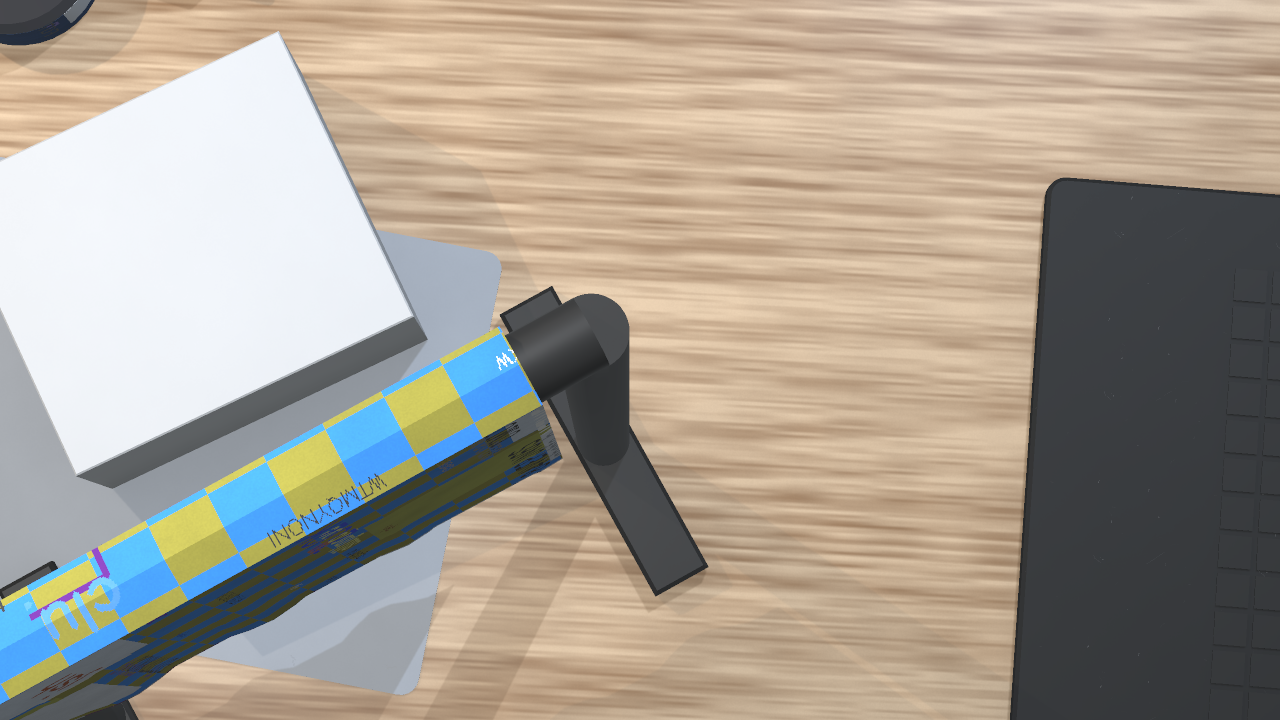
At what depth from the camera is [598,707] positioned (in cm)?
140.9

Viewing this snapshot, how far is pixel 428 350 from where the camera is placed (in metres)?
1.427

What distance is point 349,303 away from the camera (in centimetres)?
133.3

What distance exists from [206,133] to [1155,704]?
537mm

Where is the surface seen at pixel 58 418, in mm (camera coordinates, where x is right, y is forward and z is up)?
(-271, 1326, -27)

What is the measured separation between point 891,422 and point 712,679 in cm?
15.6

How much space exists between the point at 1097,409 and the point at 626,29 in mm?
304

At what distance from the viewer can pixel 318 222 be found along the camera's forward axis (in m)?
1.337

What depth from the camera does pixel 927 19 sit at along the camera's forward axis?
1.446 meters

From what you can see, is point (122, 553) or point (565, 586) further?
point (565, 586)

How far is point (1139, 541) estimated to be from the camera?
4.614 feet

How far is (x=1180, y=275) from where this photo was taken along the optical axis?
142.1 centimetres

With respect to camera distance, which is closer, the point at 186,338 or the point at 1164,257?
the point at 186,338

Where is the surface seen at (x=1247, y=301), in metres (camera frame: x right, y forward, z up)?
(0.303, 1.419, 0.029)

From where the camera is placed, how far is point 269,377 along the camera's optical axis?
4.360 ft

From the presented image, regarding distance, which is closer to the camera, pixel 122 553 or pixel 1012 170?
pixel 122 553

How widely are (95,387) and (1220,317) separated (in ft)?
1.809

